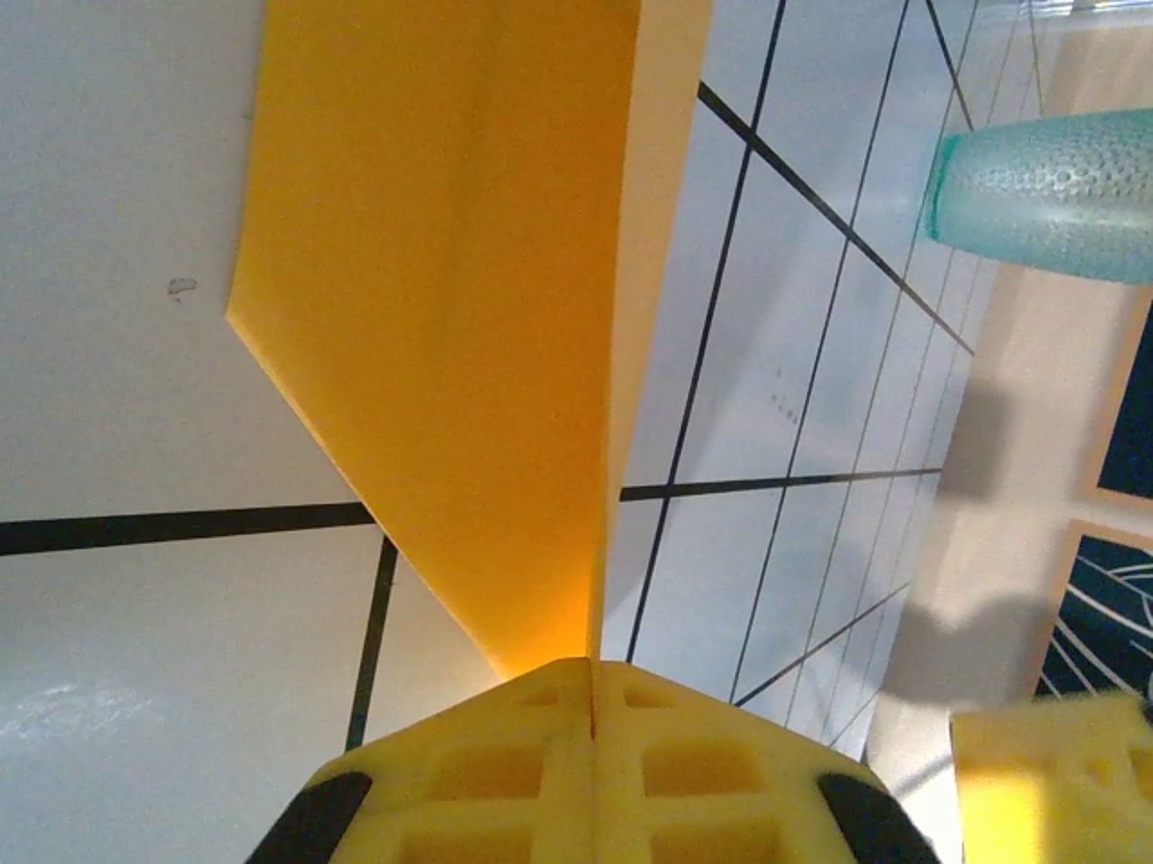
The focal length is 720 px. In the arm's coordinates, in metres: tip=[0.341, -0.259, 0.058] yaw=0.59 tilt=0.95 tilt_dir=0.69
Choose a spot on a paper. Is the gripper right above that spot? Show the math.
Paper: at (453, 270)
Going straight down, the gripper lands at: (352, 577)
Error right in the picture ≈ 0.023 m
Error up in the picture ≈ 0.048 m
Picture right, in the arm's axes = (cos(yaw), sin(yaw)) = (cos(0.59), sin(0.59)) = (0.831, 0.556)
Picture up, in the arm's axes = (-sin(yaw), cos(yaw)) = (-0.556, 0.831)
Move = error right × picture right + error up × picture up = 0.023 × (0.831, 0.556) + 0.048 × (-0.556, 0.831) = (-0.008, 0.053) m
Goal = tip + move = (0.341, -0.259) + (-0.008, 0.053) = (0.333, -0.206) m
Length of the move = √((-0.008)² + 0.053²) = 0.054 m
Lined up (within 0.02 m)? 0.054 ≥ 0.02, so no
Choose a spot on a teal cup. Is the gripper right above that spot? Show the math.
Teal cup: at (1054, 189)
Going straight down, the gripper lands at: (352, 577)
Error right in the picture ≈ 0.334 m
Error up in the picture ≈ 0.052 m
Picture right, in the arm's axes = (cos(yaw), sin(yaw)) = (cos(0.59), sin(0.59)) = (0.831, 0.556)
Picture up, in the arm's axes = (-sin(yaw), cos(yaw)) = (-0.556, 0.831)
Move = error right × picture right + error up × picture up = 0.334 × (0.831, 0.556) + 0.052 × (-0.556, 0.831) = (0.249, 0.229) m
Goal = tip + move = (0.341, -0.259) + (0.249, 0.229) = (0.590, -0.030) m
Length of the move = √(0.249² + 0.229²) = 0.338 m
Lined up (within 0.02 m)? 0.338 ≥ 0.02, so no
